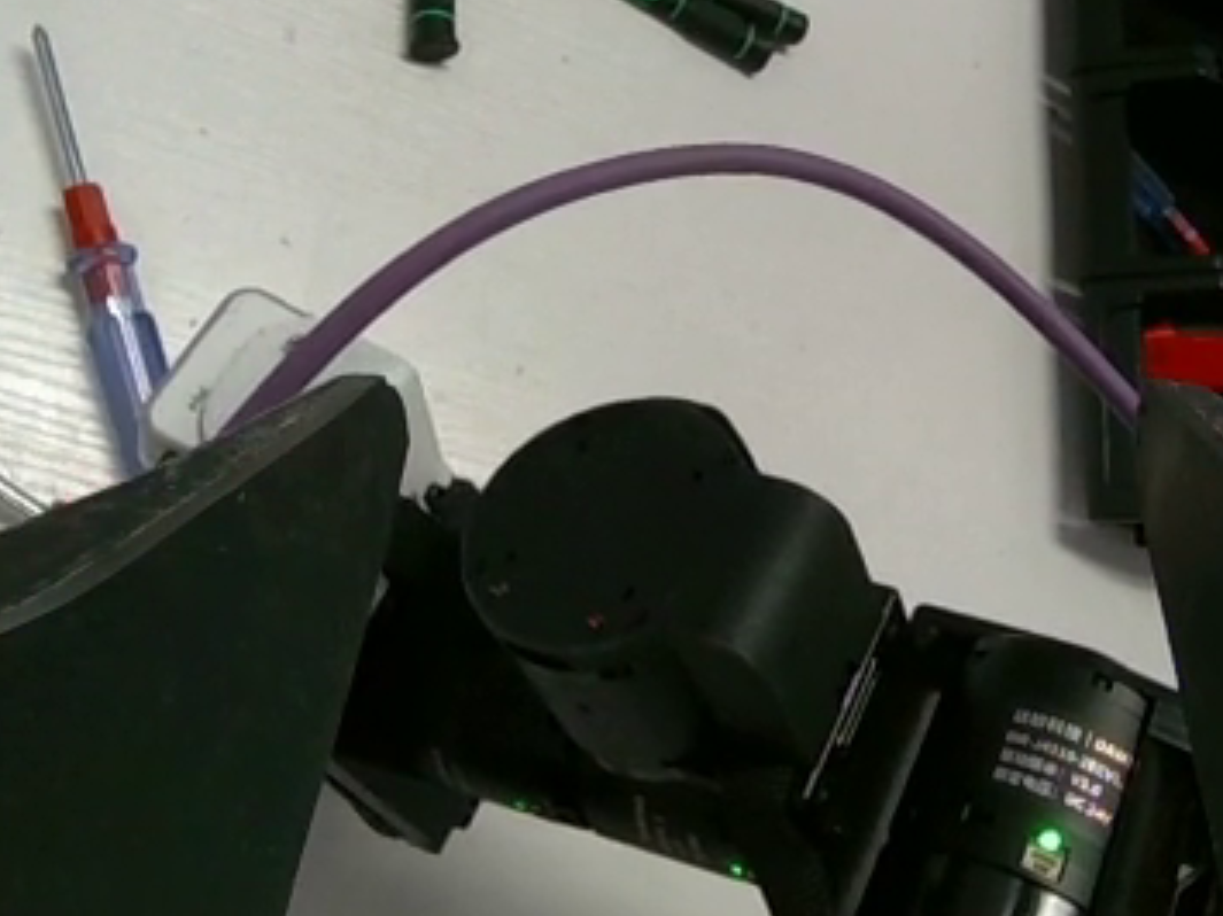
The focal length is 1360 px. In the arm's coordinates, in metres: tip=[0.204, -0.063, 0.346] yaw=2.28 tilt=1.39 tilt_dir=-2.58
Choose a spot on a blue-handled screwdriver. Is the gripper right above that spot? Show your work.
Blue-handled screwdriver: pixel (122, 332)
Spot straight below the gripper: (107, 723)
Error right in the image ≈ -0.023 m
Error up in the image ≈ 0.113 m
Image right, in the arm's axes = (cos(yaw), sin(yaw)) = (cos(2.28), sin(2.28)) = (-0.651, 0.759)
Image up, in the arm's axes = (-sin(yaw), cos(yaw)) = (-0.759, -0.651)
Move = error right · image right + error up · image up = -0.023 · (-0.651, 0.759) + 0.113 · (-0.759, -0.651) = (-0.071, -0.091) m
Target = tip + move = (0.204, -0.063) + (-0.071, -0.091) = (0.133, -0.154) m
Distance to move = √((-0.071)² + (-0.091)²) = 0.115 m
Lined up (within 0.02 m)? 0.115 ≥ 0.02, so no
